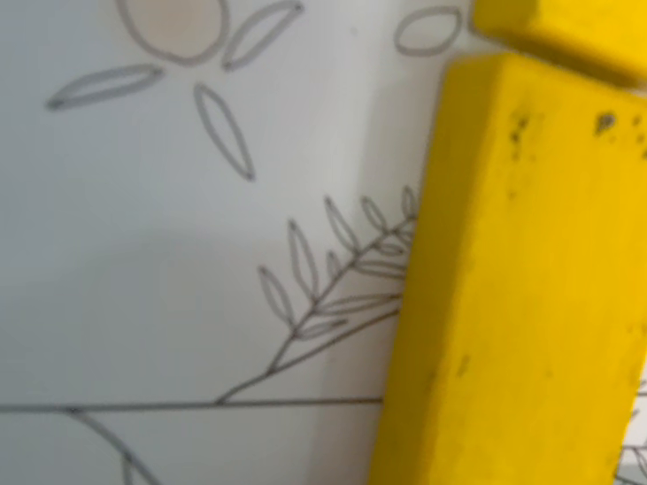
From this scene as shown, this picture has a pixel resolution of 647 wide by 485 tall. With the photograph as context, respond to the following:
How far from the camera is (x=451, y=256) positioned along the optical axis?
62mm

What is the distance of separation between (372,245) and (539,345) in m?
0.023

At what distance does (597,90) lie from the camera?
59 mm

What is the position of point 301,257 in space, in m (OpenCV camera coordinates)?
(-0.002, 0.002, 0.071)

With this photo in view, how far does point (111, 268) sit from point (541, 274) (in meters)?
0.044

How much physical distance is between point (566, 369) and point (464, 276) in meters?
0.018

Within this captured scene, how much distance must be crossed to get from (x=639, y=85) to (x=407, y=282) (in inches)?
1.38

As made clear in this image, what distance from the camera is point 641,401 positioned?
3.46 inches

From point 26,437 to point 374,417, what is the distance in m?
0.036

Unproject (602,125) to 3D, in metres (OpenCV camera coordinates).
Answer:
(0.030, -0.012, 0.060)

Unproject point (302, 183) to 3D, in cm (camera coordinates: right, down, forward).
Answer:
(-0.1, -0.6, 6.9)

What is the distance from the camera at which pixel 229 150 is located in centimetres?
6.7

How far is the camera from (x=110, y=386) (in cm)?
7.0

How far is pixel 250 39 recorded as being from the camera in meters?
0.065

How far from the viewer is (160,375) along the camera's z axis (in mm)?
71

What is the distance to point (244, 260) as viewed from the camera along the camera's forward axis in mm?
70

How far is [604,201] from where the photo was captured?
2.43 inches

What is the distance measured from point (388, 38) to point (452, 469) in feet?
0.149
